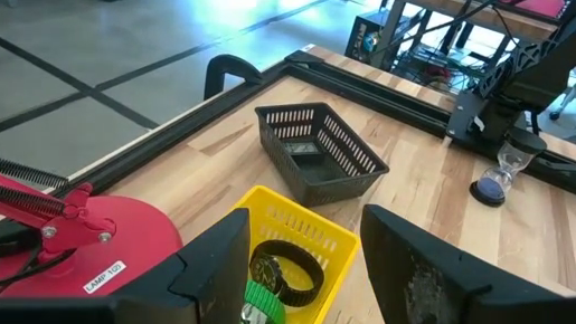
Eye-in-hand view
| point [292, 28] to point [286, 72] straight line (metres) | 2.90 |
| true distance point [50, 70] to the yellow tray at [336, 246] (metres) | 2.40 |
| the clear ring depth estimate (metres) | Clear ring not visible. |
| point [181, 21] camera depth (metres) | 3.06 |
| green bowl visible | No. |
